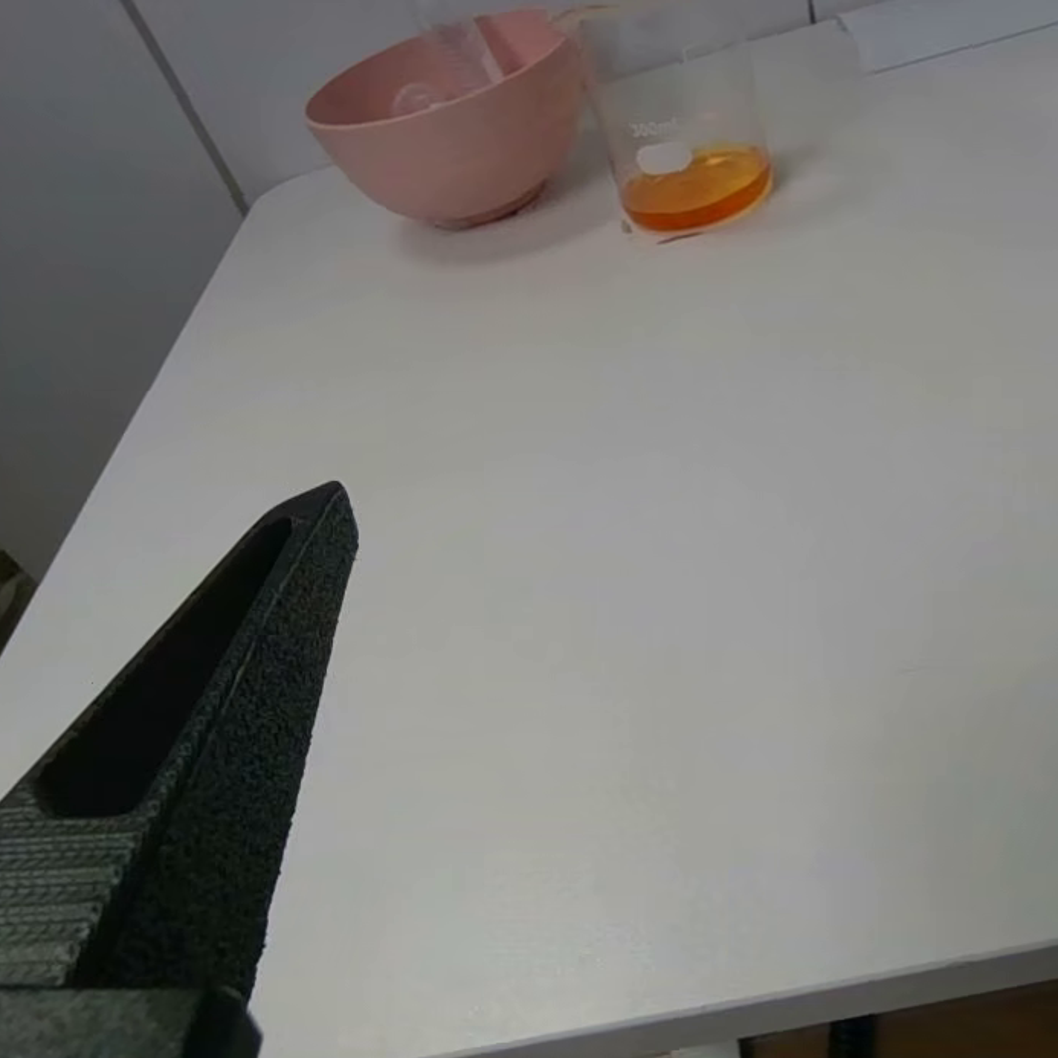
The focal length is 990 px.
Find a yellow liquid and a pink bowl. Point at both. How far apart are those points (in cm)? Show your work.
Yellow liquid: at (683, 200), depth: about 45.0 cm
Pink bowl: at (452, 165), depth: about 47.7 cm
Difference in the image plane: about 11.5 cm
Depth difference = 47.7 - 45.0 = 2.7 cm
Straight-line distance = sqrt(difference in the image plane^2 + depth difference^2) = sqrt(11.5^2 + 2.7^2) = 11.8 cm
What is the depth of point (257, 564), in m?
0.102
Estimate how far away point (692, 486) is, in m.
0.329
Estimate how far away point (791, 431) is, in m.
0.337
